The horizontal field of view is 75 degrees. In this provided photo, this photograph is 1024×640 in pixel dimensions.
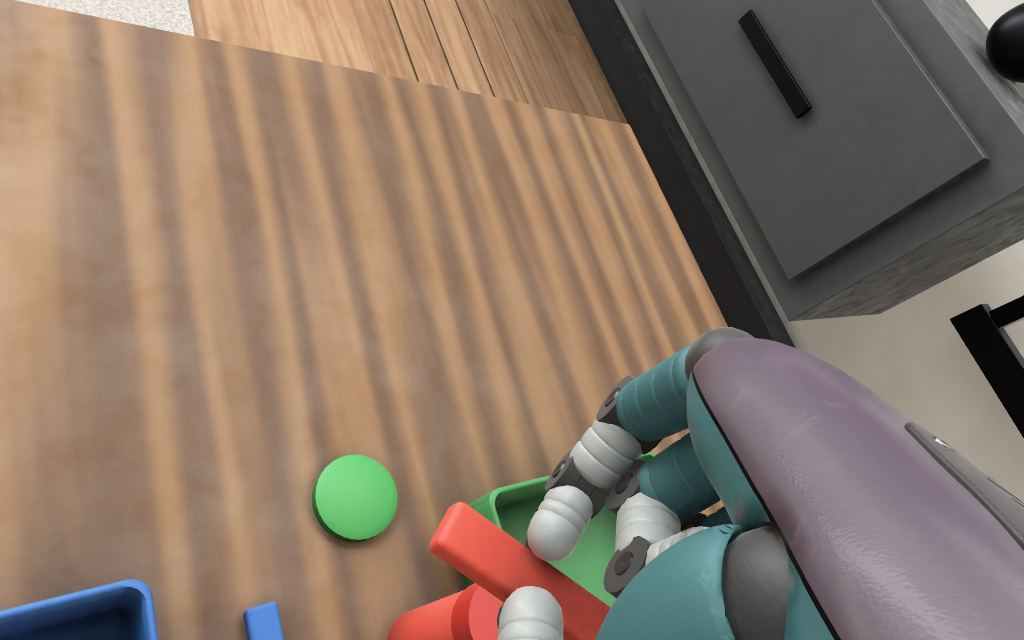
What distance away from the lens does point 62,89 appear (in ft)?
1.213

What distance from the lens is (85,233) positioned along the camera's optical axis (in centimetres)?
33.8

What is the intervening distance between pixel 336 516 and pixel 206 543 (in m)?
0.059

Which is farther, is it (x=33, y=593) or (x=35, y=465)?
(x=35, y=465)

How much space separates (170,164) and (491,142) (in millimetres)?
256

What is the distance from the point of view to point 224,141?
41.1cm

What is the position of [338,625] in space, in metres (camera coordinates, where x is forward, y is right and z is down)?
(0.313, -0.082, 0.144)

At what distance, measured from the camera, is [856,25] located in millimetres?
1104

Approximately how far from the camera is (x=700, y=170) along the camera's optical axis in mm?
2188

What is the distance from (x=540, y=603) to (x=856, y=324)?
191.6cm

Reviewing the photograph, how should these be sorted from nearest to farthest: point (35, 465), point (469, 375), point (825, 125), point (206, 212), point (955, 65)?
point (35, 465), point (206, 212), point (469, 375), point (955, 65), point (825, 125)

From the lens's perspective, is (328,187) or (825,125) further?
(825,125)

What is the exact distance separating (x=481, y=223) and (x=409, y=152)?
75 mm

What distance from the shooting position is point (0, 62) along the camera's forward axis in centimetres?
35.8

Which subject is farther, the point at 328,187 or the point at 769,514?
the point at 328,187

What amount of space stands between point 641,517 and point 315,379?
251 mm

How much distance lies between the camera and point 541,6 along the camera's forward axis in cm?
240.2

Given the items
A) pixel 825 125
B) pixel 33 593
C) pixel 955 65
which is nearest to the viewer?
pixel 33 593

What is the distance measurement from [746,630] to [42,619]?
25.8cm

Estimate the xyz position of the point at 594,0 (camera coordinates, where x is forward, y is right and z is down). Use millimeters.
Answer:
(2428, 302, -1170)

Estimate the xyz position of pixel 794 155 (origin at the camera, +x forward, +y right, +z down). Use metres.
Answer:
(1.199, 0.511, -0.297)

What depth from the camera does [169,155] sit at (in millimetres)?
386

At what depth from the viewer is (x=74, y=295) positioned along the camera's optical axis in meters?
0.321
